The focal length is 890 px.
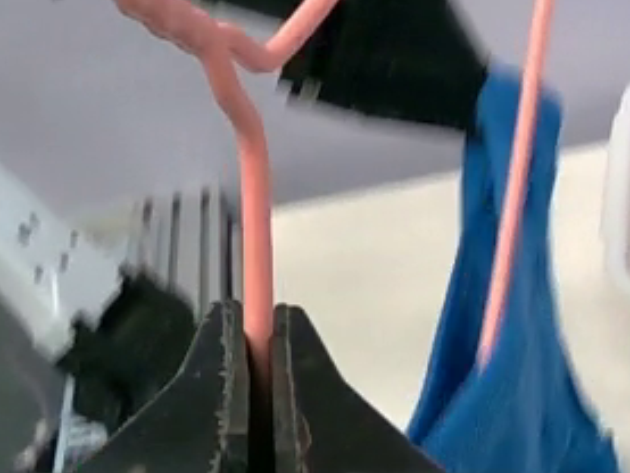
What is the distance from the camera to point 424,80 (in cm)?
34.6

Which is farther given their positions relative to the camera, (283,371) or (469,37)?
(469,37)

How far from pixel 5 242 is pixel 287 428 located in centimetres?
47.7

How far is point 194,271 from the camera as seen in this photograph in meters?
0.796

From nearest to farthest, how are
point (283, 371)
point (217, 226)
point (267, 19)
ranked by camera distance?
point (283, 371), point (267, 19), point (217, 226)

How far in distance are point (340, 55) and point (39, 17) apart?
512 mm

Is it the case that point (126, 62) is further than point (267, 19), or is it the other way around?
point (126, 62)

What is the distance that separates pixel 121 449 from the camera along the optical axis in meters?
0.086

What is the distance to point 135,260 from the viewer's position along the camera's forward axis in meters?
0.827

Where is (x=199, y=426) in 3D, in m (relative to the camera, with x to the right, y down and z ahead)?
(-0.012, 0.019, 0.092)

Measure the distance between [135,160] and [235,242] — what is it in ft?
0.434

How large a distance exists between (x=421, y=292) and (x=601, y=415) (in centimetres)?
17.8

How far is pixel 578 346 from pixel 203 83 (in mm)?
400

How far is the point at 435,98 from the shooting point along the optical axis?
351mm

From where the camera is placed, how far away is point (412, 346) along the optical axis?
27.05 inches

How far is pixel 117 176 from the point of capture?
871 millimetres

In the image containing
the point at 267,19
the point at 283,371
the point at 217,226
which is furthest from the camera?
the point at 217,226

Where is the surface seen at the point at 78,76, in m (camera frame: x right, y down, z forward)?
(-0.216, -0.146, 0.799)

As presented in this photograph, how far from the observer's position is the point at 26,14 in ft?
2.488

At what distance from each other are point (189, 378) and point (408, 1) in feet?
0.816

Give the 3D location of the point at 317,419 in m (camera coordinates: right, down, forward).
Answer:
(0.000, 0.019, 0.094)

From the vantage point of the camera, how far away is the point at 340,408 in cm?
9.8
